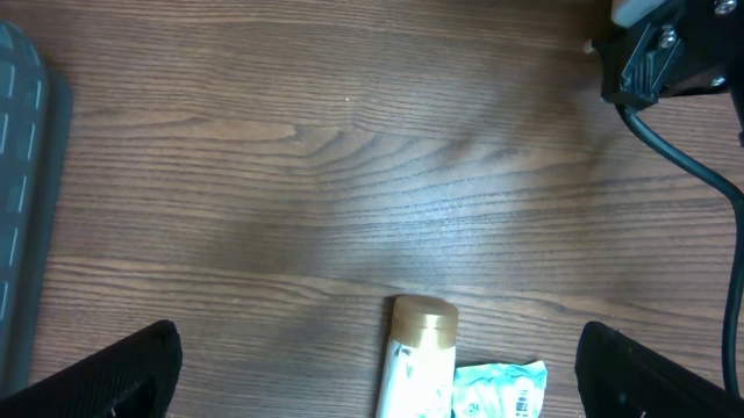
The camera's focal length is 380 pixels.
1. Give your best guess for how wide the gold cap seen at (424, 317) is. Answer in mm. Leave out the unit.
44
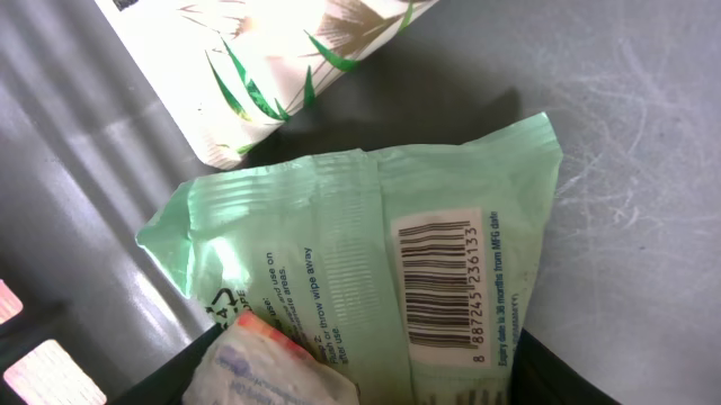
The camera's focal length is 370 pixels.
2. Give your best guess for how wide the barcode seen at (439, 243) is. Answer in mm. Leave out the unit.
14
